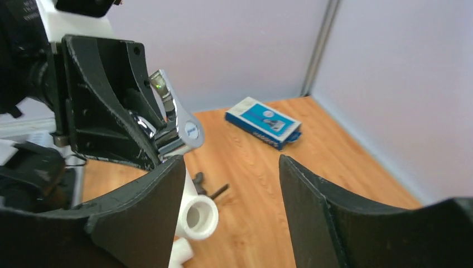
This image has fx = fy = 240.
What's the z-distance of the blue package at <251, 115> from the camera (centimetres)? No need to be exact. 69
Next: overall length of the blue package at <251, 115>. [centimetres] No need to be exact. 21
So how far away from us is the white elbow fitting at <197, 219> in this picture (centimetres)? No need to be exact. 20
